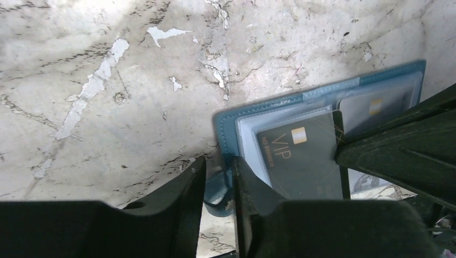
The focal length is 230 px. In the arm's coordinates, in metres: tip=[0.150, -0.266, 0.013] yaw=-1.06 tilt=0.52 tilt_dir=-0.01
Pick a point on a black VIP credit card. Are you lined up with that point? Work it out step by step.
Black VIP credit card: at (298, 144)
Where the gripper would land: (217, 156)
Gap right in the picture ≈ 0.054 m
Gap up in the picture ≈ 0.006 m
Picture right, in the arm's axes = (cos(yaw), sin(yaw)) = (cos(-1.06), sin(-1.06)) = (0.489, -0.872)
Picture up, in the arm's axes = (-sin(yaw), cos(yaw)) = (0.872, 0.489)
Move = gap right · picture right + gap up · picture up = 0.054 · (0.489, -0.872) + 0.006 · (0.872, 0.489) = (0.032, -0.044) m
New position = tip + move = (0.150, -0.266) + (0.032, -0.044) = (0.182, -0.310) m
Length of the move = √(0.032² + (-0.044)²) = 0.054 m
Lined up (within 0.02 m)? 0.054 ≥ 0.02, so no
